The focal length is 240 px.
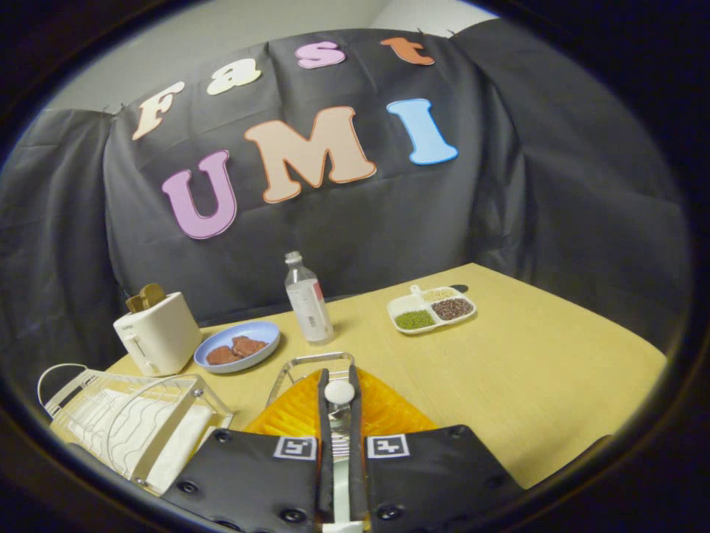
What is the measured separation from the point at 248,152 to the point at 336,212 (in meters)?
0.38

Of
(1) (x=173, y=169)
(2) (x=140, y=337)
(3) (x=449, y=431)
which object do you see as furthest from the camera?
(1) (x=173, y=169)

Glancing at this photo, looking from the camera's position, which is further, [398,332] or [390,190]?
[390,190]

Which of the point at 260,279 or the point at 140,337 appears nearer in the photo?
the point at 140,337

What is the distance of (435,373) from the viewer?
0.891ft

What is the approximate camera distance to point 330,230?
0.72 metres

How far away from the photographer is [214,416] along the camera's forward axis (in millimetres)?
237

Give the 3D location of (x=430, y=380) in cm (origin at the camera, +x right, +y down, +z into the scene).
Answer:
(9.7, 16.1, 26.3)

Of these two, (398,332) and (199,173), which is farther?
(199,173)

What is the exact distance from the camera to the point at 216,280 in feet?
2.42

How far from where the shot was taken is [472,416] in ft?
0.60

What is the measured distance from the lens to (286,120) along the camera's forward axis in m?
0.64

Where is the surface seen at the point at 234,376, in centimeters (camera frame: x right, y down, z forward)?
(-21.6, 22.6, 35.5)

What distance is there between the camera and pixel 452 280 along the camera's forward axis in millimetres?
562

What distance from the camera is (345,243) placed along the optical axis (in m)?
0.73

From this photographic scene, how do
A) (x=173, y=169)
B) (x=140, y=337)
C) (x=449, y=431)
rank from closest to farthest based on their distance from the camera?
(x=449, y=431) < (x=140, y=337) < (x=173, y=169)

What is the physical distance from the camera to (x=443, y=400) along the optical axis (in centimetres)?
22.2

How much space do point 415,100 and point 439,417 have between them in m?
0.97

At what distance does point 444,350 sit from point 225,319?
2.501 ft

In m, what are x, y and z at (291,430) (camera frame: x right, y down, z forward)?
(-0.024, 0.073, 0.072)

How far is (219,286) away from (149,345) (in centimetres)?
42.2

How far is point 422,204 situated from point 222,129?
2.441 ft

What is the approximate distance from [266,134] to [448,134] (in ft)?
1.99
